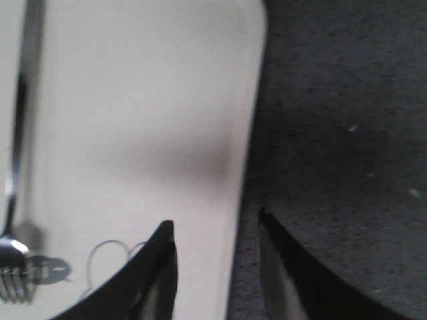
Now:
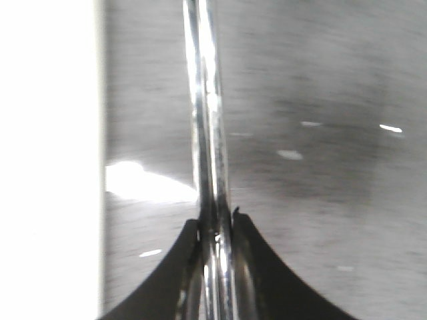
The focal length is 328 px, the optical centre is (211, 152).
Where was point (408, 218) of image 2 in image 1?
out of view
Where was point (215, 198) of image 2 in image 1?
moved
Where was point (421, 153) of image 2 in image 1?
out of view
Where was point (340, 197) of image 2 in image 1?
out of view
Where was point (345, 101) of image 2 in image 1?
out of view
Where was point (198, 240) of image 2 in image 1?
on the gripper
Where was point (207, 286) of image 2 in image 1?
moved
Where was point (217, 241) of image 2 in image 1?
moved
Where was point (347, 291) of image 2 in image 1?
out of view
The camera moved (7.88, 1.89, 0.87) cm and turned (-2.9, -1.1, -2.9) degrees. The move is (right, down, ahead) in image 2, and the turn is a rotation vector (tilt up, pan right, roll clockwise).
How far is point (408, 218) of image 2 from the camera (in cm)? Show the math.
Same point in image 1: out of view, so can't triangulate
Depth ≈ 20.1 cm
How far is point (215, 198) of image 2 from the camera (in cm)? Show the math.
Same point in image 1: it moved, so can't triangulate
Depth ≈ 10.2 cm
